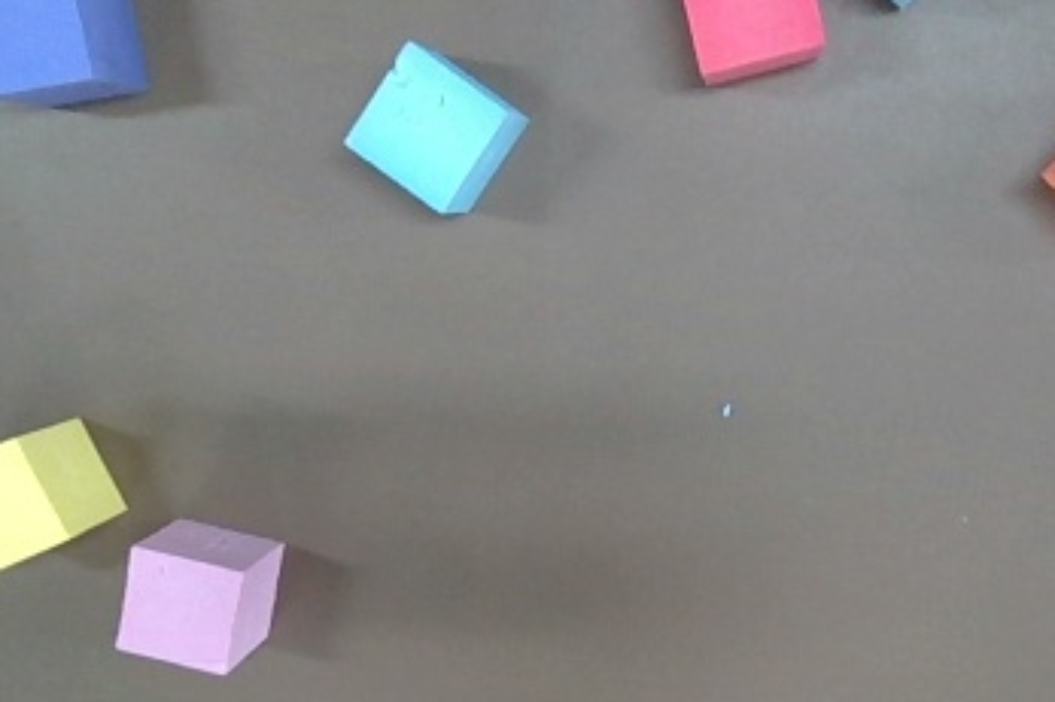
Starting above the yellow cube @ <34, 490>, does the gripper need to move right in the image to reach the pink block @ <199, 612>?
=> yes
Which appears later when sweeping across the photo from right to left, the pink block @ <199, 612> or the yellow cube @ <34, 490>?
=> the yellow cube
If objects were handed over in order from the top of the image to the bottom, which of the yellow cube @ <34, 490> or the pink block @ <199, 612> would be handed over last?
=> the pink block
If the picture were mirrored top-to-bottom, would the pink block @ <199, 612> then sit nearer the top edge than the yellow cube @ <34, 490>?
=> yes
